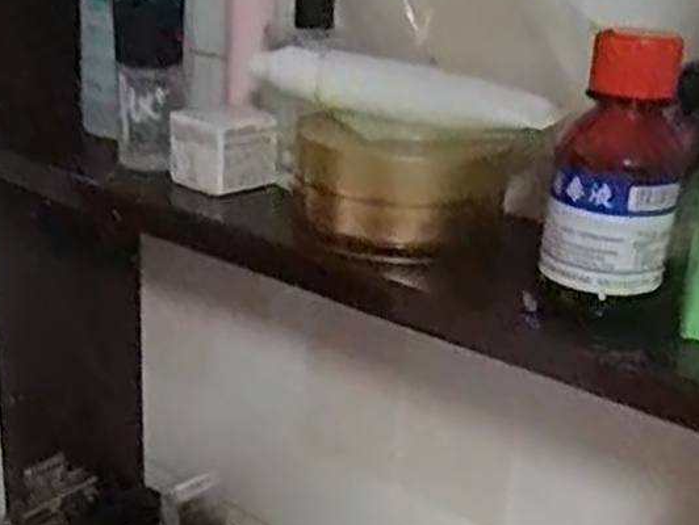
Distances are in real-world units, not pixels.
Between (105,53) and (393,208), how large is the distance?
219mm

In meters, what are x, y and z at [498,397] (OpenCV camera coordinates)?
(0.087, 0.079, 0.599)

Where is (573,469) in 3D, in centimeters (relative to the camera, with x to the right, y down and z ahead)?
(11.1, 10.2, 50.2)

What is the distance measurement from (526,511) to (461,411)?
9.8cm

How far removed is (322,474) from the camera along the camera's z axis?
25.67 inches

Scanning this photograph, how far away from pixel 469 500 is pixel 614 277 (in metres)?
0.29

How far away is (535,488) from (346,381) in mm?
149

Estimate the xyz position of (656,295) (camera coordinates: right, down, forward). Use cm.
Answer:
(11.2, 1.2, 37.7)

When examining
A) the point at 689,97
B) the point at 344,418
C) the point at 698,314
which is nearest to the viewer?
the point at 698,314

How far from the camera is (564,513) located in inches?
20.31

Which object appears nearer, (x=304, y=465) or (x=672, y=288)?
(x=672, y=288)

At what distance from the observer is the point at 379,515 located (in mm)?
655

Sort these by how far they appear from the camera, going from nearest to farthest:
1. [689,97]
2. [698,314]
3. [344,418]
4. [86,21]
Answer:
1. [698,314]
2. [689,97]
3. [86,21]
4. [344,418]

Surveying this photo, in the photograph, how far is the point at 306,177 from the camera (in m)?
0.45

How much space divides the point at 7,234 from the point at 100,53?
112 millimetres

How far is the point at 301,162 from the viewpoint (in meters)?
0.45

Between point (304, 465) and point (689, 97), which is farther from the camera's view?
point (304, 465)

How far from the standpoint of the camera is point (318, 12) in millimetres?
502

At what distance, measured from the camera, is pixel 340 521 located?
66.2 cm

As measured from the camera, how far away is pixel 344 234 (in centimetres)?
44.1

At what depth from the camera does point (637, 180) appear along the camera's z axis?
0.36m

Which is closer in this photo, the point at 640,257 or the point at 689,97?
the point at 640,257

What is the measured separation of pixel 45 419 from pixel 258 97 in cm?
27.5
